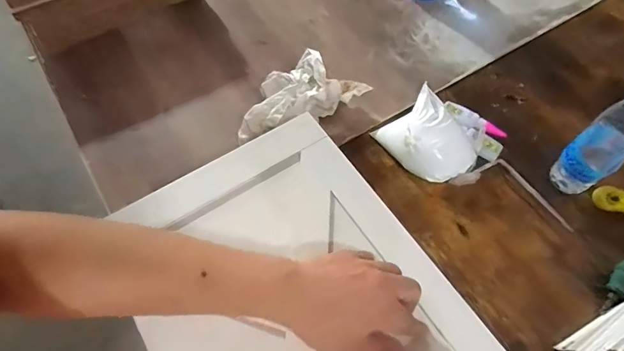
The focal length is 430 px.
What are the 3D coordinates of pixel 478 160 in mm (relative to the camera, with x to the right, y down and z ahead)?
(247, -22, 637)

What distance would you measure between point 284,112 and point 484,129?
12.09 inches

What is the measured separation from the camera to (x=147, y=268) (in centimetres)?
31.4

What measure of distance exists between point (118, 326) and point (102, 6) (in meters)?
0.508

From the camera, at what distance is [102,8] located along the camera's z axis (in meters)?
0.688

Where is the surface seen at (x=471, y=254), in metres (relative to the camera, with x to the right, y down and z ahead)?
(0.212, 0.105, 0.570)

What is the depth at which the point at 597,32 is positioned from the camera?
0.793 meters

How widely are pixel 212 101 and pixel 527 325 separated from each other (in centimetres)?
53.9

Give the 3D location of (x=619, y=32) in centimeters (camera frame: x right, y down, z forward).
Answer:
(56.9, -26.5, 79.0)

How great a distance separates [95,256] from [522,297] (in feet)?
1.640

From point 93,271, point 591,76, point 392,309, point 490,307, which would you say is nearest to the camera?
point 93,271

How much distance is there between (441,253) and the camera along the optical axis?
22.27 inches

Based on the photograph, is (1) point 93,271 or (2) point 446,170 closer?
(1) point 93,271

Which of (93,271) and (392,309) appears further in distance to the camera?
(392,309)

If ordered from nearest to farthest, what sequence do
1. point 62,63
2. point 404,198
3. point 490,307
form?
point 490,307 → point 404,198 → point 62,63

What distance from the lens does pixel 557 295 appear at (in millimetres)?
552

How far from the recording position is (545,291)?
555 millimetres

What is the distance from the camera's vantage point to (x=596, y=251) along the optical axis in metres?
0.585

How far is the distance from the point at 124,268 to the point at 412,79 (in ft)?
1.900

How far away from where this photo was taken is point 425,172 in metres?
0.620

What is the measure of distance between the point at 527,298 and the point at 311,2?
1.999ft

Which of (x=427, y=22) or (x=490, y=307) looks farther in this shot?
(x=427, y=22)

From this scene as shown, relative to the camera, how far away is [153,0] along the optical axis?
0.720m
